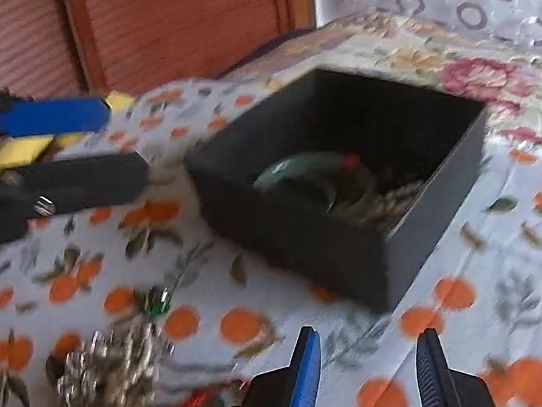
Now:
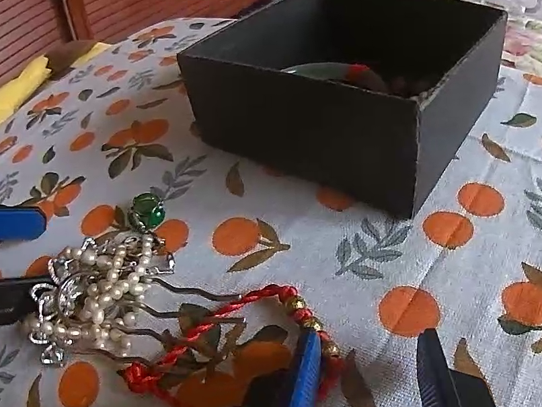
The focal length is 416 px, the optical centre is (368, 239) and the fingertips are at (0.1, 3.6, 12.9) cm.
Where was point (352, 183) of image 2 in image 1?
[338, 283]
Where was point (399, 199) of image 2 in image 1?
[378, 299]
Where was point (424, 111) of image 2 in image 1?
[393, 236]
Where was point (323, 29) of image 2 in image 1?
[317, 119]
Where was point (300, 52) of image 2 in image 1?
[296, 142]
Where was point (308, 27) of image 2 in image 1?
[303, 115]
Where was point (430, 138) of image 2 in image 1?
[408, 241]
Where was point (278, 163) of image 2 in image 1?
[275, 258]
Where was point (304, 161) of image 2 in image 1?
[297, 261]
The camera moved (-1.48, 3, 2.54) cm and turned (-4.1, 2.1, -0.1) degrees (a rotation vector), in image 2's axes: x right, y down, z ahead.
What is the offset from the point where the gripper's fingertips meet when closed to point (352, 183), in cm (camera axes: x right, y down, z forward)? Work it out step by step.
Same point in image 1: (338, 283)
Lens distortion: small
Corrected for the turn = (338, 283) rotated by (4.1, -2.1, 0.1) degrees = (323, 253)
Parallax in y = 253 − 183 = 70 px
Pixels from centre = 253 − 239 = 14 px
Depth = (focal length × move down − pixels from centre × move ahead) / parallax = (416 × 3 − 14 × 2.54) / 70 = (1248 − 35.56) / 70 = 1212.44 / 70 = 17.3 cm
Right of the camera = (x − centre x) × depth / focal length = (352 − 368) × 17.3 / 416 = -0.7 cm
Down from the camera = (y − centre y) × depth / focal length = (183 − 239) × 17.3 / 416 = -2.3 cm
Offset = (right, down, depth) − fingertips = (-0.7, -2.3, 17.3) − (0.1, 3.6, 12.9) = (-0.8, -5.9, 4.4) cm
Between the fingers? no
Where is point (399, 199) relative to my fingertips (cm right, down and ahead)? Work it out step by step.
Same point in image 1: (378, 299)
Lens distortion: small
Corrected for the turn = (378, 299) rotated by (4.1, -2.1, 0.1) degrees = (363, 269)
Parallax in y = 269 − 199 = 70 px
Pixels from centre = 269 − 239 = 30 px
Depth = (focal length × move down − pixels from centre × move ahead) / parallax = (416 × 3 − 30 × 2.54) / 70 = (1248 − 76.2) / 70 = 1171.8 / 70 = 16.7 cm
Right of the camera = (x − centre x) × depth / focal length = (399 − 368) × 16.7 / 416 = 1.2 cm
Down from the camera = (y − centre y) × depth / focal length = (199 − 239) × 16.7 / 416 = -1.6 cm
Offset = (right, down, depth) − fingertips = (1.2, -1.6, 16.7) − (0.1, 3.6, 12.9) = (1.1, -5.2, 3.8) cm
Between the fingers? no
